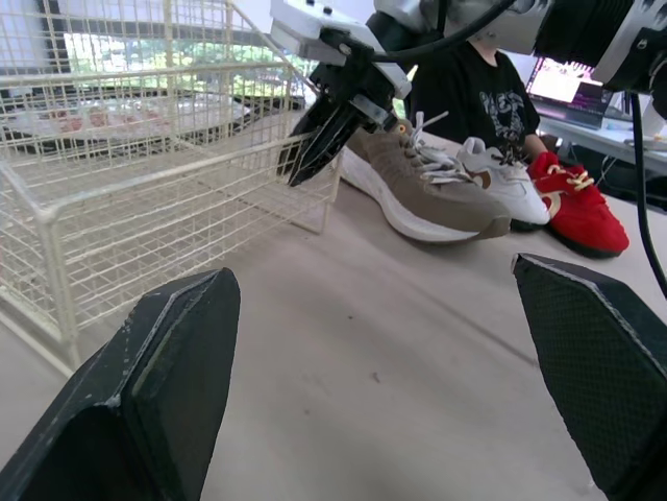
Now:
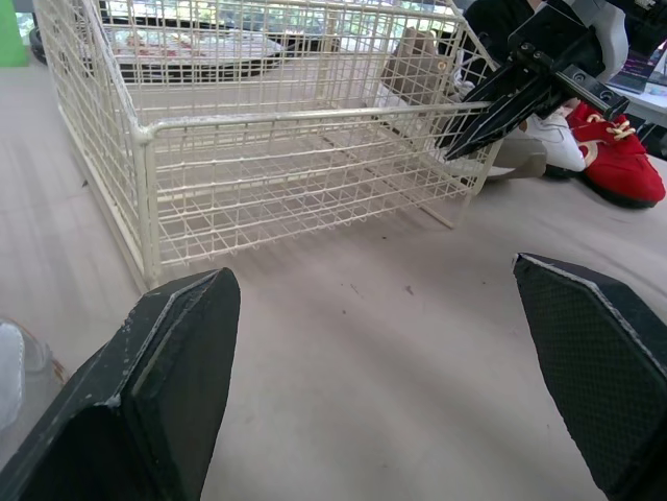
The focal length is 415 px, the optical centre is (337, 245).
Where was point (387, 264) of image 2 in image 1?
[351, 352]
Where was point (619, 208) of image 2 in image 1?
[586, 258]
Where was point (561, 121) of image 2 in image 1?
[522, 175]
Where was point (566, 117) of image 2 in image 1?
[527, 170]
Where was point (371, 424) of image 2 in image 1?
out of view
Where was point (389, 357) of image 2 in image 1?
[352, 471]
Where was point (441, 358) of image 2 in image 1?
[409, 466]
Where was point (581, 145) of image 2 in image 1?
[543, 196]
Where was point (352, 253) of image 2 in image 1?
[315, 342]
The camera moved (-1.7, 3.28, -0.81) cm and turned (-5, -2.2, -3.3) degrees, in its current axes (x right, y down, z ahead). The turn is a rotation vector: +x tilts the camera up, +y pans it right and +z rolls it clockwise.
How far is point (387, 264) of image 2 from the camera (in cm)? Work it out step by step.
Same point in image 1: (351, 352)
Lens distortion: small
With the camera's turn undone = (351, 352) rotated by (5, 2.2, 3.3) degrees = (362, 315)
Parallax in y = 315 - 264 = 51 px
Pixels from centre = 315 - 245 = 70 px
Depth = (focal length * move down - pixels from centre * move ahead) / parallax = (415 * 3.28 - 70 * (-0.81)) / 51 = (1361.2 - (-56.7)) / 51 = 1417.9 / 51 = 27.8 cm
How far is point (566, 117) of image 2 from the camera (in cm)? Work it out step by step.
Same point in image 1: (527, 170)
Lens distortion: small
With the camera's turn undone = (527, 170) rotated by (5, 2.2, 3.3) degrees = (556, 142)
Parallax in y = 142 - 117 = 25 px
Pixels from centre = 142 - 245 = -103 px
Depth = (focal length * move down - pixels from centre * move ahead) / parallax = (415 * 3.28 - (-103) * (-0.81)) / 25 = (1361.2 - 83.43) / 25 = 1277.77 / 25 = 51.1 cm
